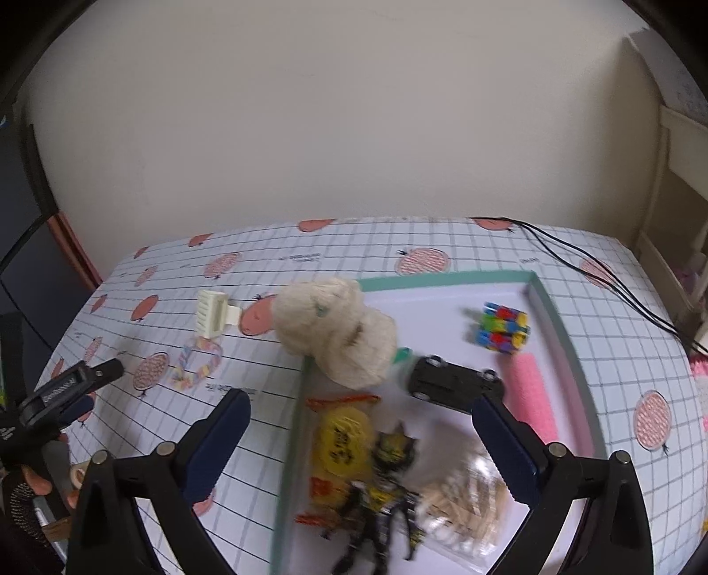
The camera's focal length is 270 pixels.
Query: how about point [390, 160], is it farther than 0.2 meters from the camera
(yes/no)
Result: yes
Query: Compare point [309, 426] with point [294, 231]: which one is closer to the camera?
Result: point [309, 426]
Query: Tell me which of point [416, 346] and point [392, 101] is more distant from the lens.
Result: point [392, 101]
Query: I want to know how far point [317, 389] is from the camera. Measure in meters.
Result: about 0.226 meters
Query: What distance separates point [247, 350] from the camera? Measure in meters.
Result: about 0.278 meters
